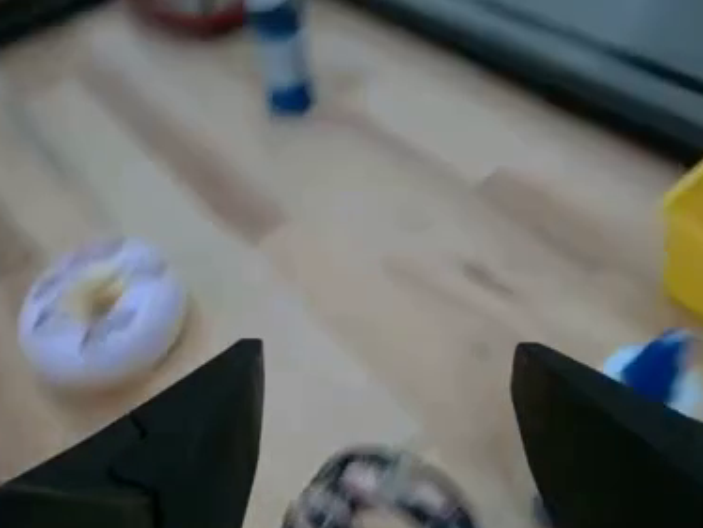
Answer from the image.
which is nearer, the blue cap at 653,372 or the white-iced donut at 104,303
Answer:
The blue cap
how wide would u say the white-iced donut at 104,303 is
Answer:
Approx. 3.1 inches
